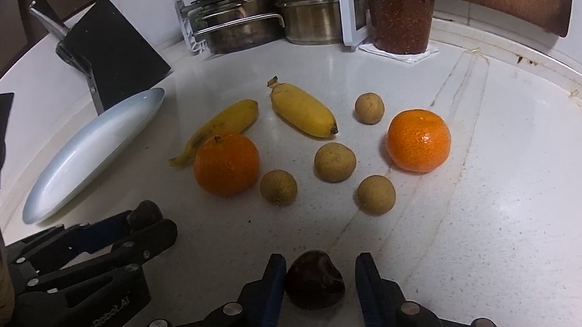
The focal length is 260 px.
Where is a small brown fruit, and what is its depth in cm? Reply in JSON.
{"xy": [370, 109], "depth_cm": 20.2}
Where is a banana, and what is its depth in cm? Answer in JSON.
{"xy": [301, 109], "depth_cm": 20.3}
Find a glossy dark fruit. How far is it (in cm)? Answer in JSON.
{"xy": [312, 285], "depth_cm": 10.7}
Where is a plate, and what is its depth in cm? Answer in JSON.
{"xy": [110, 141], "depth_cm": 27.3}
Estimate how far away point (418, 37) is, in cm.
29.9
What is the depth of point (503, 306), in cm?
10.3
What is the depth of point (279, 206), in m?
0.166
